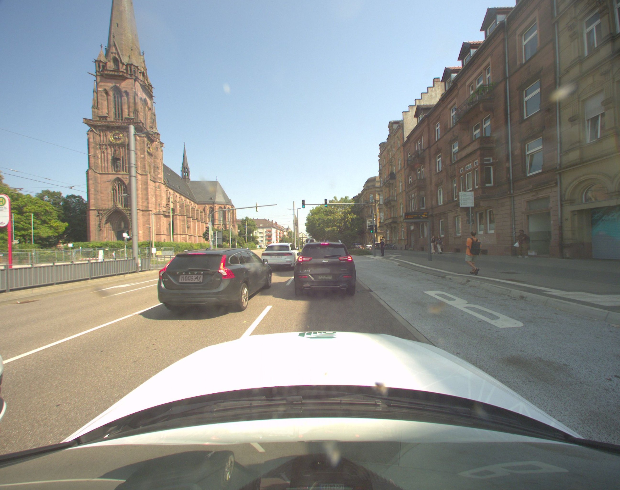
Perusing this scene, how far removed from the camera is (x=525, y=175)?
1493 centimetres

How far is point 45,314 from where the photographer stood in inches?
232

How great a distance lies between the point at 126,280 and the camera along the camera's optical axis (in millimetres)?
12269

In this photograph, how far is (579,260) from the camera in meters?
11.7

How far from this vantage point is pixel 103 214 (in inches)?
2180

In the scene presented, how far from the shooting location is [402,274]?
33.9ft

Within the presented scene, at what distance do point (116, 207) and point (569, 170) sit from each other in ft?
247

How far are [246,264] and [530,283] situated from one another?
7.93m

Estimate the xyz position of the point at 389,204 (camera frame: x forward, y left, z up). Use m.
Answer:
(40.55, -13.15, 6.82)

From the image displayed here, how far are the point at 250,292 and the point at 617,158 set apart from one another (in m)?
16.5

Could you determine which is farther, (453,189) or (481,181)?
(453,189)

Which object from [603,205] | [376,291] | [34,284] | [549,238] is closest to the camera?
[376,291]

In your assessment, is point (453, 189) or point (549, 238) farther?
point (453, 189)

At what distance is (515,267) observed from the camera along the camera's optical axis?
1079cm

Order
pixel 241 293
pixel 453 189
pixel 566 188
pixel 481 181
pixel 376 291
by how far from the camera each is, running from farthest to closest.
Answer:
pixel 453 189 → pixel 481 181 → pixel 566 188 → pixel 376 291 → pixel 241 293

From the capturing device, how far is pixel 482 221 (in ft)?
66.3

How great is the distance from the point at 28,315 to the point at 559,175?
22374 mm

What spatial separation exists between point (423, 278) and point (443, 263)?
6164mm

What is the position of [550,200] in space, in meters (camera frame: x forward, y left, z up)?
(13.35, -13.57, 2.47)

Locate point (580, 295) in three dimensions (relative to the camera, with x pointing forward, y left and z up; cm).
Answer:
(493, -567, -109)

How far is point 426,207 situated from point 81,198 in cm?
9461

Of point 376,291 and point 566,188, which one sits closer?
point 376,291

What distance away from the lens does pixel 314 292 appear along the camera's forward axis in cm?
642
